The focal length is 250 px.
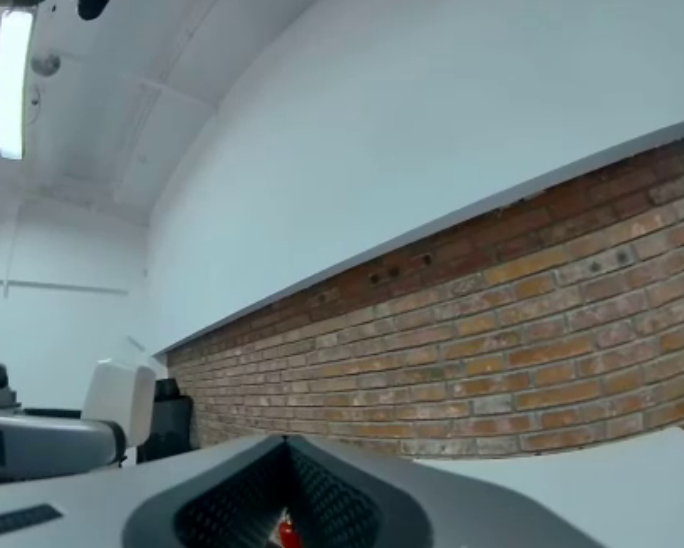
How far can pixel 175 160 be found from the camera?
6.725ft

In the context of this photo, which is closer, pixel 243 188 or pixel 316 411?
pixel 316 411

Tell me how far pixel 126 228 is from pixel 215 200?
187.5cm

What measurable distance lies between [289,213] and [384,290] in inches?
19.29

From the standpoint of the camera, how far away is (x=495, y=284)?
0.691 meters

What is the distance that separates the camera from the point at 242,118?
4.695 ft

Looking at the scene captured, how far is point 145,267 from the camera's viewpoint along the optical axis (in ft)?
7.626

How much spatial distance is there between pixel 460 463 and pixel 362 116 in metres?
1.168

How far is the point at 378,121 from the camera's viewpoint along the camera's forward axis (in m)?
0.840

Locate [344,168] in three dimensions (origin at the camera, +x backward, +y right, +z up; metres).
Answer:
(-0.889, 0.015, 0.371)

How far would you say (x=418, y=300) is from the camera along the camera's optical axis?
2.662ft

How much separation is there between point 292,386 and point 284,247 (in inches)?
24.05

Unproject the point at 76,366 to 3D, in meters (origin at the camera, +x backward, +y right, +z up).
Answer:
(-1.425, -2.383, -0.751)

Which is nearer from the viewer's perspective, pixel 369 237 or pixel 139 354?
pixel 369 237

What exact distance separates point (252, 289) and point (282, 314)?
7.34 inches

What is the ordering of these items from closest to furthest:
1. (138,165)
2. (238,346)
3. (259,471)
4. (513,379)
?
1. (259,471)
2. (513,379)
3. (238,346)
4. (138,165)

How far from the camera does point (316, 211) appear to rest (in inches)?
36.86

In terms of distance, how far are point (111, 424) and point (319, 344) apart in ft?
3.085

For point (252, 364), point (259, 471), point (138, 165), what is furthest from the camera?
point (138, 165)

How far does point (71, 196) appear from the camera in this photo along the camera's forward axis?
1.819 m

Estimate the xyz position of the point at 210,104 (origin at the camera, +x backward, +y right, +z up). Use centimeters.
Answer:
(-170.6, -96.7, 139.1)

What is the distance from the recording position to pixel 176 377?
72.07 inches

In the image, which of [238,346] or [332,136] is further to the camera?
[238,346]
